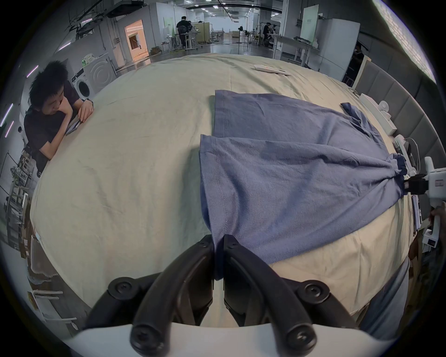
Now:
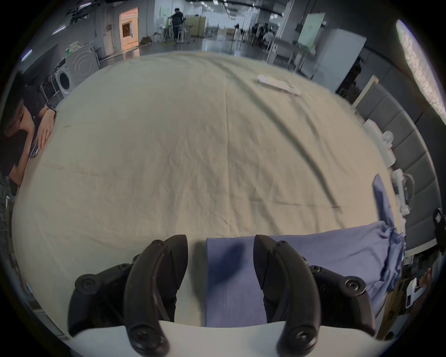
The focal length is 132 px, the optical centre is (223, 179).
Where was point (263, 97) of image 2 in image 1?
[259, 75]
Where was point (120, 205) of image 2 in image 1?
[172, 114]
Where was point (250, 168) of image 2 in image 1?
[247, 99]
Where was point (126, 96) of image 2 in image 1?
[167, 79]
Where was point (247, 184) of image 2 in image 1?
[245, 103]
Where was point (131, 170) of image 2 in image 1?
[179, 102]
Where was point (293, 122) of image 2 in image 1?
[279, 85]
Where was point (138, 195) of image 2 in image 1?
[184, 109]
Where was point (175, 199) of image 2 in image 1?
[206, 108]
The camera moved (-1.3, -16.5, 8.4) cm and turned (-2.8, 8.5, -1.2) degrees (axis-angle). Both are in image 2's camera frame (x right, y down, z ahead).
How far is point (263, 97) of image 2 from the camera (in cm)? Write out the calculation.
Same point in image 1: (259, 75)
Lens distortion: too large to triangulate
Depth by eye ≈ 23.0 cm
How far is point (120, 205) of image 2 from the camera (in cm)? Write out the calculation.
Same point in image 1: (172, 114)
Lens distortion: too large to triangulate
Depth by eye ≈ 11.3 cm
